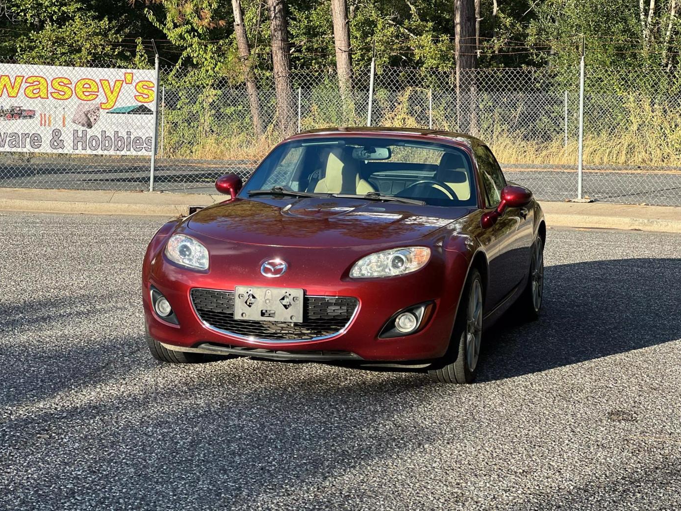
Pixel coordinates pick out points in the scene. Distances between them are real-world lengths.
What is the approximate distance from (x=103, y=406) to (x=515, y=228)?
320 centimetres

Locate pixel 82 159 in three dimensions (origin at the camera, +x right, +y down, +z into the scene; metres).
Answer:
(-5.61, -2.08, 22.80)

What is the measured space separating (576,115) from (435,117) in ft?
15.0

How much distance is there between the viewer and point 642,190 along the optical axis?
61.8ft

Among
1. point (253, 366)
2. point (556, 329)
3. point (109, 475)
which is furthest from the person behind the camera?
point (556, 329)

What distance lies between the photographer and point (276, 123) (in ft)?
73.6

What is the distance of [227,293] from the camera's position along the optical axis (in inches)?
217

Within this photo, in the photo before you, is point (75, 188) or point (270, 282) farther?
point (75, 188)

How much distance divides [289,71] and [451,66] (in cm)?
1497

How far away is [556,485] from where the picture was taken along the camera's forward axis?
4.31m

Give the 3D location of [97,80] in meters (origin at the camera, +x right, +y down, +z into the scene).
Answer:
(-3.78, -2.72, 16.34)

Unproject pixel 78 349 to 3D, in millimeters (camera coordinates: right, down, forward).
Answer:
(-1625, 584, 6496)

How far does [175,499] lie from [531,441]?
176 centimetres

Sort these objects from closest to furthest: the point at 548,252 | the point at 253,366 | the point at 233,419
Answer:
the point at 233,419 < the point at 253,366 < the point at 548,252

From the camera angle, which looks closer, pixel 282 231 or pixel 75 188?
pixel 282 231

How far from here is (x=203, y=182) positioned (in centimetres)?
1914

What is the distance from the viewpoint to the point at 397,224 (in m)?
5.99

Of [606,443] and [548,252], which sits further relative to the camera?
[548,252]

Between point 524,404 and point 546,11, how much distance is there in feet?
133

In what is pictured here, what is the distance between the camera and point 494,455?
4.68m

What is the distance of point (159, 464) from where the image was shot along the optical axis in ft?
14.5

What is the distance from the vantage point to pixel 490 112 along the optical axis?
2450 centimetres

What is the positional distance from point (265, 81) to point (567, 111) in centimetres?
1508
